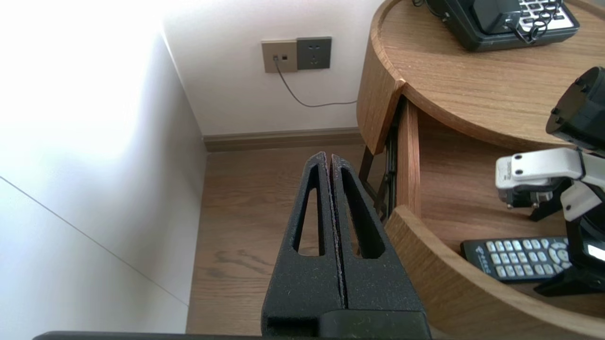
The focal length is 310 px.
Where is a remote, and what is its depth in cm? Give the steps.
Position in the image: (517, 260)
Endpoints: (515, 238), (517, 282)
Size in pixels = sqrt((517 - 515)^2 + (282 - 238)^2) = 44 px
True size: about 5.2 cm
Depth = focal length * true size / size in pixels = 310 * 5.2 / 44 = 36.6 cm
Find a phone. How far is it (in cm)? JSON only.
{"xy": [492, 25], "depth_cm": 39.7}
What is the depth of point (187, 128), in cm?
84.3
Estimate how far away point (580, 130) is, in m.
0.228
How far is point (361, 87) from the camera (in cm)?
50.0
